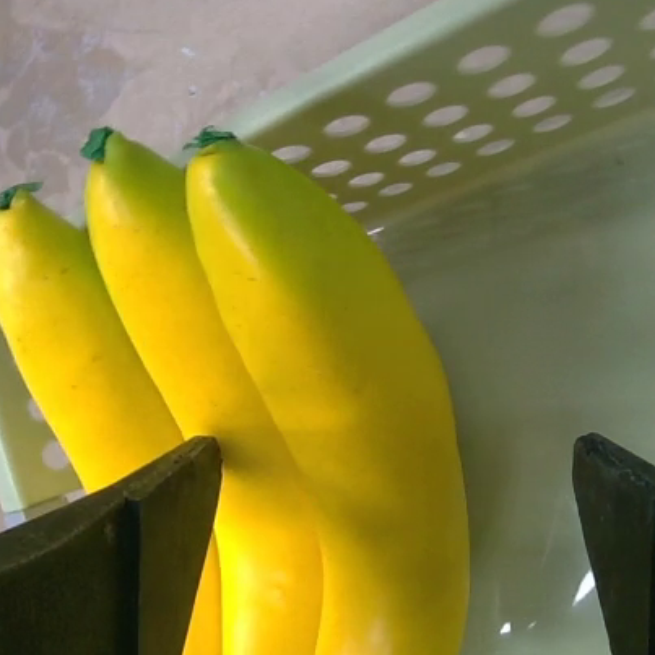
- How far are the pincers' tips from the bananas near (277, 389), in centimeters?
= 3.8
